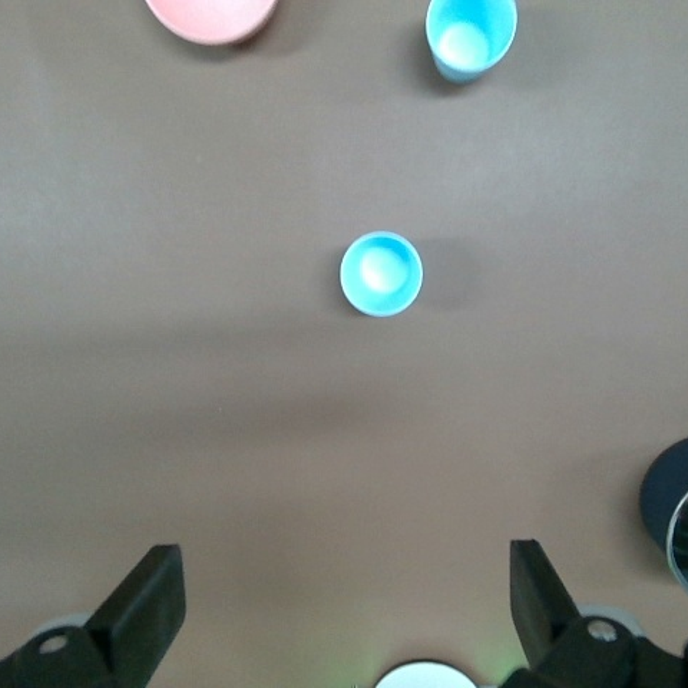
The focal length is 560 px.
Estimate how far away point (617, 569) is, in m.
0.650
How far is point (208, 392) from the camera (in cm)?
63.3
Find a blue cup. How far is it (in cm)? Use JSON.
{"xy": [470, 32], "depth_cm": 52.4}
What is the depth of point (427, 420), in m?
0.623
